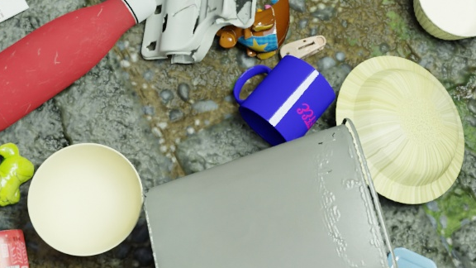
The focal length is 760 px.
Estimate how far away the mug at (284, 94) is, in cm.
89.7
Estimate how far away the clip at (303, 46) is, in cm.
93.6
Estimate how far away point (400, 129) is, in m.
0.882
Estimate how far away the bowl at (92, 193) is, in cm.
83.1
